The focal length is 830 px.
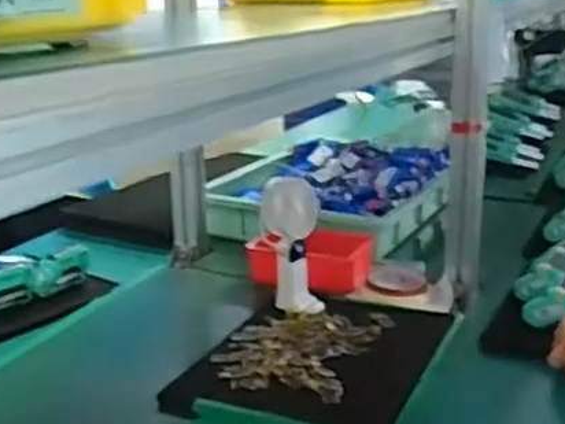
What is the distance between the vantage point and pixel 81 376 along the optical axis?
1.407m

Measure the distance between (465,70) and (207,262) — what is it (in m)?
0.539

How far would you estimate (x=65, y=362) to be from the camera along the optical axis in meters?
1.268

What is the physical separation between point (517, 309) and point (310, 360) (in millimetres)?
324

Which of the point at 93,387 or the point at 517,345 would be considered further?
the point at 93,387

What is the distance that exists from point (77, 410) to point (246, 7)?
751 mm

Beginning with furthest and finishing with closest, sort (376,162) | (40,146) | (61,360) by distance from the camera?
(376,162), (61,360), (40,146)

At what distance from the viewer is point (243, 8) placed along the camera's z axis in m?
1.461

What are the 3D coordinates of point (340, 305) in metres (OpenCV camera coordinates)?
(0.079, 0.127, 1.130)

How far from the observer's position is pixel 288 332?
102.7 cm

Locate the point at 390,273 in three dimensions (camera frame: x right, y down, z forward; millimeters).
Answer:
(167, 95, 1286)

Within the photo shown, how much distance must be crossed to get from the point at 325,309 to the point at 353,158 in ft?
2.051

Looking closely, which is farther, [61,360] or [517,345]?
[61,360]

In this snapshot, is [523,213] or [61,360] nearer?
[61,360]

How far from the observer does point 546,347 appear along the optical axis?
3.247ft

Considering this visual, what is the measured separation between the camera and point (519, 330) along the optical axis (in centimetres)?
103.7

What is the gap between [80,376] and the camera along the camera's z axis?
138.9 cm

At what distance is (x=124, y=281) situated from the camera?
130.0 centimetres

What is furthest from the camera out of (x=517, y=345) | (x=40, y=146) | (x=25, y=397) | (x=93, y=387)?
(x=93, y=387)

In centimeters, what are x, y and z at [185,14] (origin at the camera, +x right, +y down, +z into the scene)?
(-14.7, -30.1, 125.9)

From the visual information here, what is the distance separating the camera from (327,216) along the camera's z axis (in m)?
1.324

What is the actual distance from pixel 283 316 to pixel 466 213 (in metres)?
0.298

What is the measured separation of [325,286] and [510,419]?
0.347 metres
